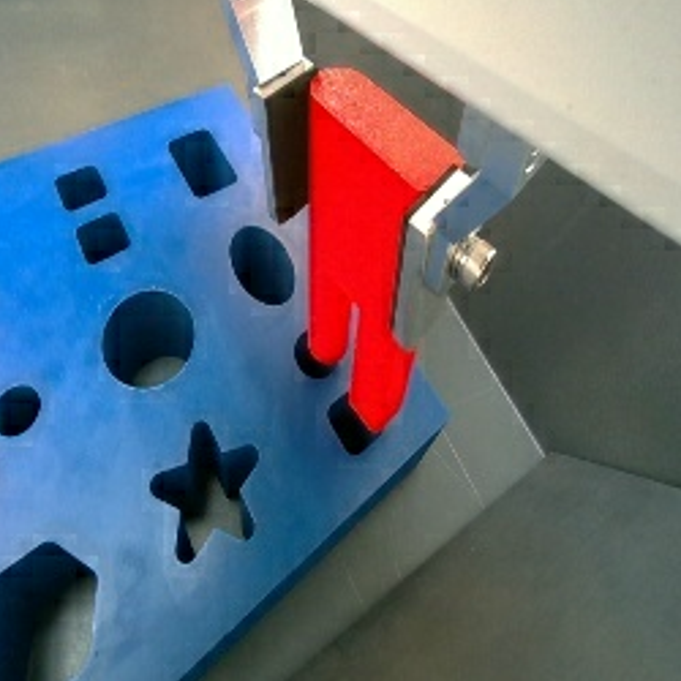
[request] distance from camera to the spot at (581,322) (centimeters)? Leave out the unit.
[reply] 24.7
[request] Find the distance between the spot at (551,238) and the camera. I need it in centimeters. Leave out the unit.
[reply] 25.4
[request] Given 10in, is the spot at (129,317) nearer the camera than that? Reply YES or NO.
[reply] YES
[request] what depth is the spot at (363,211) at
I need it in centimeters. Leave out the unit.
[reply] 12.7
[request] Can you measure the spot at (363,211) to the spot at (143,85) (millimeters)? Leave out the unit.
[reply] 315
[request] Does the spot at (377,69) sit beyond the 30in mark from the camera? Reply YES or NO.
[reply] NO
